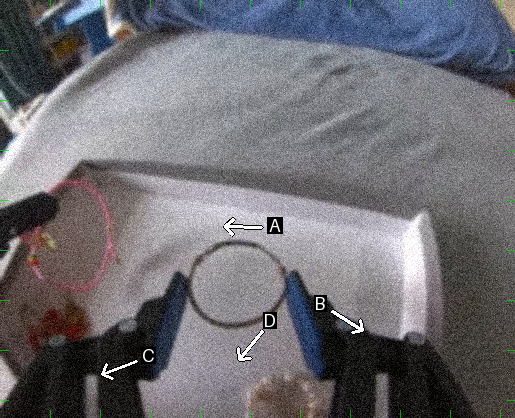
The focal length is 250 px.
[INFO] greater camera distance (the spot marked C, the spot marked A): The spot marked A
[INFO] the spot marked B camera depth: 0.071 m
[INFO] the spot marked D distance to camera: 0.123 m
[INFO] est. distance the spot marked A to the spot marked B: 0.125 m
